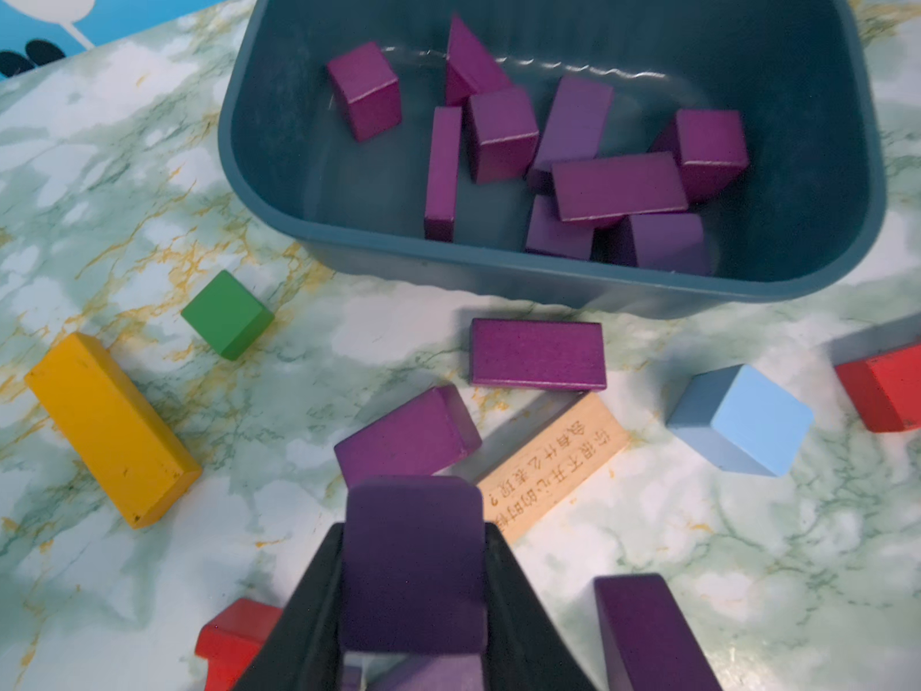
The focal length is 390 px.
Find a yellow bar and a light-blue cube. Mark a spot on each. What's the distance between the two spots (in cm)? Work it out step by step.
Yellow bar: pixel (132, 452), depth ≈ 17.1 cm
Light-blue cube: pixel (738, 418), depth ≈ 15.0 cm
Offset in the image plane ≈ 25.0 cm
Depth offset = 17.1 - 15.0 = 2.1 cm
Distance = √(offset in the image plane² + depth offset²) = √(25.0² + 2.1²) = 25.1 cm
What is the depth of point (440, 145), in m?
0.189
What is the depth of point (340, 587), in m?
0.079
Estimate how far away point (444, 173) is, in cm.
18.5
